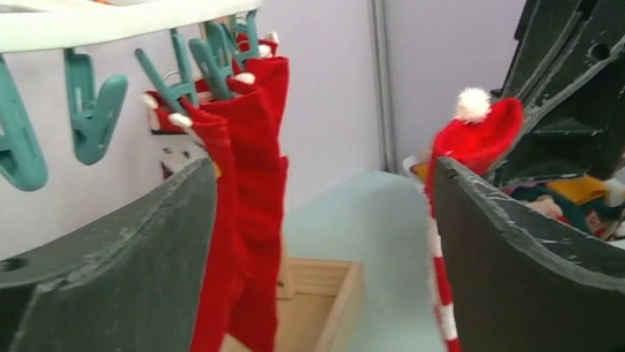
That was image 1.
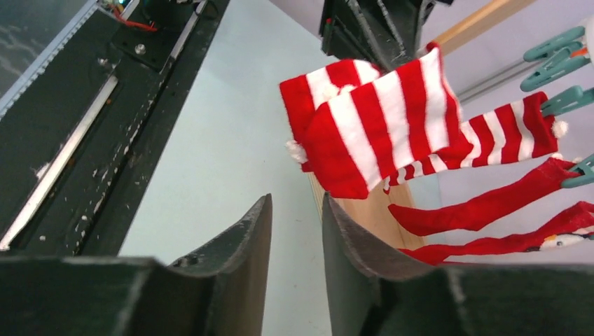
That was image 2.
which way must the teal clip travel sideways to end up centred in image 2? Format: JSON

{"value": "left"}

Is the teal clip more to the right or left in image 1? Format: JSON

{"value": "left"}

